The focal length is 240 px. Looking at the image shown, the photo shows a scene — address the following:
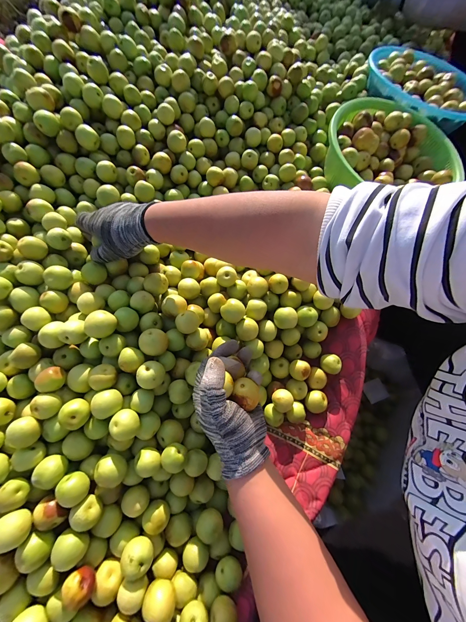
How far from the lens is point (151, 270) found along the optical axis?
1.356 feet

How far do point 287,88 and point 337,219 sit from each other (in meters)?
0.536

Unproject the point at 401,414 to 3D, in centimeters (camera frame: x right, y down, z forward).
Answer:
(42.6, 26.2, 61.3)

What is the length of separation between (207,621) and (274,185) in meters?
0.652

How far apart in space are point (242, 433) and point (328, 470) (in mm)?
217

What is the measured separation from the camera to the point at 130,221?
30.7 cm

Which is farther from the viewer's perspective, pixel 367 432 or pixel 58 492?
pixel 367 432

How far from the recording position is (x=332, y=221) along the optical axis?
0.205m

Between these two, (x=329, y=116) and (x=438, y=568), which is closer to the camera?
(x=438, y=568)

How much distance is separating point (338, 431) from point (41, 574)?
402mm

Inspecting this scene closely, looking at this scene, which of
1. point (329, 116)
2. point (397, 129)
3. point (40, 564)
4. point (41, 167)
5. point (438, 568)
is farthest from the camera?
point (329, 116)

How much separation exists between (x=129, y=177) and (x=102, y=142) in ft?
0.269

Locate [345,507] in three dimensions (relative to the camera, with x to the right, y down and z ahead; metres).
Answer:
(0.258, 0.450, 0.554)

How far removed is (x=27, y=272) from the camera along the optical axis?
1.114 ft

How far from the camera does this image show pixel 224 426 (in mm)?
234

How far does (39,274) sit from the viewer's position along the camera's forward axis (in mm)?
346

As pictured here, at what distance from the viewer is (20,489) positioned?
0.268 meters

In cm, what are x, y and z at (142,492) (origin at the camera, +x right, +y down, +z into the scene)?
(-11.5, 23.1, 30.8)

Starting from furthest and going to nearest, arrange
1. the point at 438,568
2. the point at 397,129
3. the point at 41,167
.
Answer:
the point at 397,129, the point at 41,167, the point at 438,568

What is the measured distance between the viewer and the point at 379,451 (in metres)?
0.595

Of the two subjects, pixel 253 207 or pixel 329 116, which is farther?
pixel 329 116

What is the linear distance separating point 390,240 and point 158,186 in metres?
0.416

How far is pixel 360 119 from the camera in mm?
458
